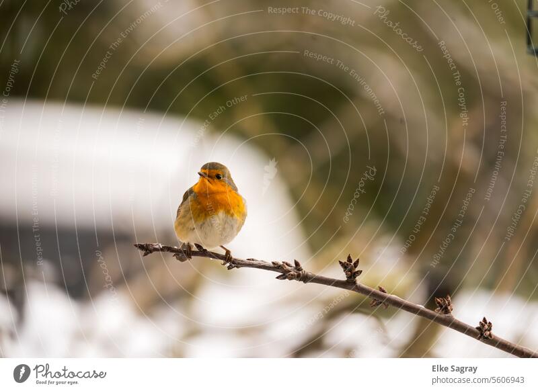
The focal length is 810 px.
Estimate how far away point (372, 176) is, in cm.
94.0
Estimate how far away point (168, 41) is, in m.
0.91
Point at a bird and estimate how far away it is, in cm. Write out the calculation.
Location: (211, 211)
Edge pixels: (189, 257), (222, 164)
Span in the image = sqrt((222 - 189)^2 + (257 - 164)^2) = 99 px
Physical span ≈ 9.3 cm
Depth = focal length * physical span / span in the image = 810 * 9.3 / 99 = 76.1 cm
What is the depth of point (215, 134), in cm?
88.5
